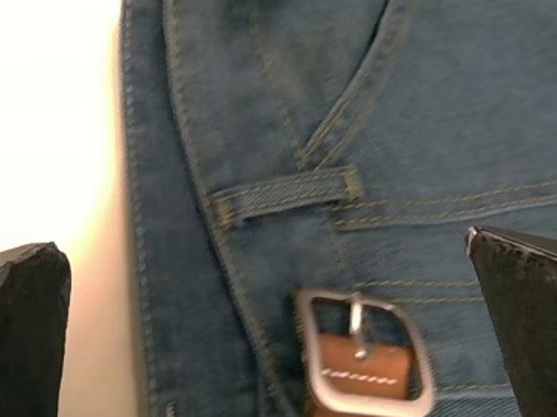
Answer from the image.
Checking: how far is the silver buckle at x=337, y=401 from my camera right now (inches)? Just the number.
5.4

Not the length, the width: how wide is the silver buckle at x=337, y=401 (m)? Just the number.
0.033

